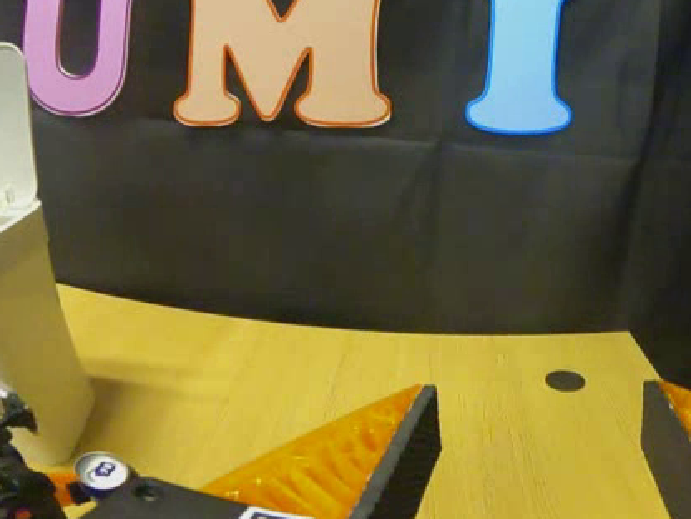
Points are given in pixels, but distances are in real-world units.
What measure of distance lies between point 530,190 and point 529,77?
0.694 feet

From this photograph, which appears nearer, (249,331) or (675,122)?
(675,122)

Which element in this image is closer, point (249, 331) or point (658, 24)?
point (658, 24)

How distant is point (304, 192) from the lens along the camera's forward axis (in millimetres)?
918

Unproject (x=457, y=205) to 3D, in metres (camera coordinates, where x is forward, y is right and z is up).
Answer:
(0.879, 0.184, 0.101)

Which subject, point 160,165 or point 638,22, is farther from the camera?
point 160,165

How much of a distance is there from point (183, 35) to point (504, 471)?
891mm

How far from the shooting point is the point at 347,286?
0.968 m

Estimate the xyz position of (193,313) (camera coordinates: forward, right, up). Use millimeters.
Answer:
(1043, -304, -122)

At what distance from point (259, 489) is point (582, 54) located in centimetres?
88.1

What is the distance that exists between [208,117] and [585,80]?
642 millimetres

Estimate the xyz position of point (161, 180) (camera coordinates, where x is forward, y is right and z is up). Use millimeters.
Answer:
(951, -343, 147)

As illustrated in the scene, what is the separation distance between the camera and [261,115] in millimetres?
883

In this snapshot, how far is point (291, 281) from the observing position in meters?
0.983

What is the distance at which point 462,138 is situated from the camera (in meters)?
0.842

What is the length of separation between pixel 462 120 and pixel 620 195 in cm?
30.6

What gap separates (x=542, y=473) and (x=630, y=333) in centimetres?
46.9

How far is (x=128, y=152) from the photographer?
941 millimetres

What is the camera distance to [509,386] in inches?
30.90

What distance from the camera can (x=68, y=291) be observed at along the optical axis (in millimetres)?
1099

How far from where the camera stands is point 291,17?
0.818 meters
